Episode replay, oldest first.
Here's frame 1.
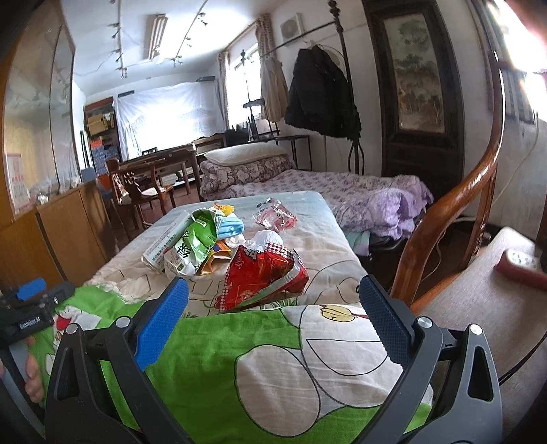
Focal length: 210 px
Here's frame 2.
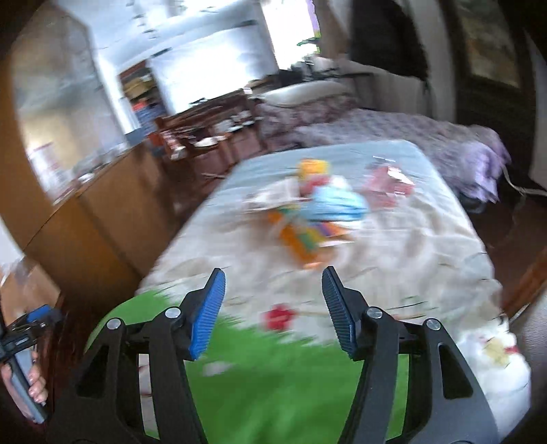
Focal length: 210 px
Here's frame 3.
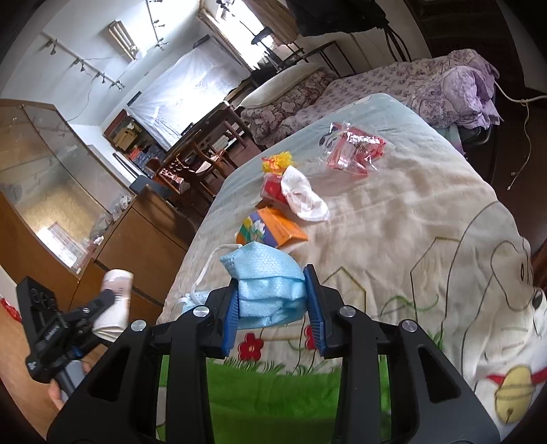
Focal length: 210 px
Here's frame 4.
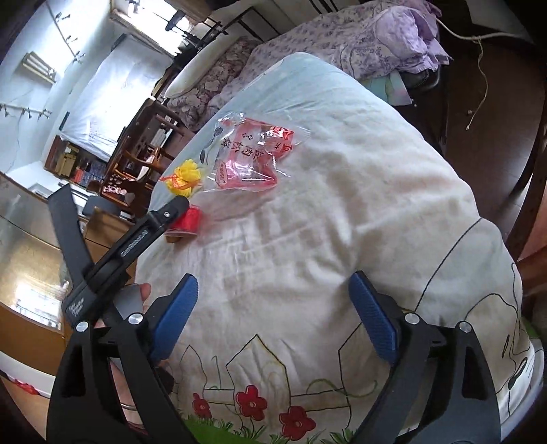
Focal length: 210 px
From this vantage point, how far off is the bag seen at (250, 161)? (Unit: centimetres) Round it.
16
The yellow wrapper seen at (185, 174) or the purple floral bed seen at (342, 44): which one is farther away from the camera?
purple floral bed
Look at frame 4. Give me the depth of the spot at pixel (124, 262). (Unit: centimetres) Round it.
12
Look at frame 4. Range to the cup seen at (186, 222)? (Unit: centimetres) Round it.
21
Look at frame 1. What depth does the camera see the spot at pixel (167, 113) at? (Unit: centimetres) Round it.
301
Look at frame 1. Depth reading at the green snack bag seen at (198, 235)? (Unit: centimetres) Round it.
29
